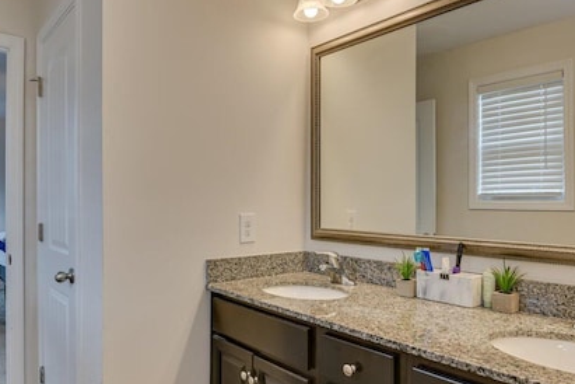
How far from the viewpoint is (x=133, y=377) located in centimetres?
160

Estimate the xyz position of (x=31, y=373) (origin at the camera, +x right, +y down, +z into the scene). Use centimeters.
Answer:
(-140, 99, 236)

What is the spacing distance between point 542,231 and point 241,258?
1124 millimetres

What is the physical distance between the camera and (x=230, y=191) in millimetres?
1893

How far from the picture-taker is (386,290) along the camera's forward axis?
1.77m

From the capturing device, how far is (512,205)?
1.54 m

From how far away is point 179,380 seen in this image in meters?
1.72

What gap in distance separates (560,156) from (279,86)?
1167 mm

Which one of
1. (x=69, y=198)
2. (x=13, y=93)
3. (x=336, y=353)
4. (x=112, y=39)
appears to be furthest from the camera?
(x=13, y=93)

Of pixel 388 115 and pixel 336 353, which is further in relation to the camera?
pixel 388 115

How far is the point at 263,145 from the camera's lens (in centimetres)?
202

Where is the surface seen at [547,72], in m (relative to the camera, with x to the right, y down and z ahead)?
(0.83, -0.38, 1.47)

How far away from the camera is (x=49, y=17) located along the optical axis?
212 centimetres

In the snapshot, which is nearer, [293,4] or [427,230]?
[427,230]

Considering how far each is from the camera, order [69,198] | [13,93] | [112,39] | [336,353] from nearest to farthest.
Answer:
[336,353] < [112,39] < [69,198] < [13,93]

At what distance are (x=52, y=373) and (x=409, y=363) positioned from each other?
1825 millimetres

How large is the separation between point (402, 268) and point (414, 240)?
0.13 m

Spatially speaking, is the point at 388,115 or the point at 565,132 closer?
the point at 565,132

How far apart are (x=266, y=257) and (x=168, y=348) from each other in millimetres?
576

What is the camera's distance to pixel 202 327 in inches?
71.0

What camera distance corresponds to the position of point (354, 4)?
6.47 feet

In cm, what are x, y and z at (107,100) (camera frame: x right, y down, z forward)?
(-63, -32, 154)

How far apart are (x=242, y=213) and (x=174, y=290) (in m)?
0.44
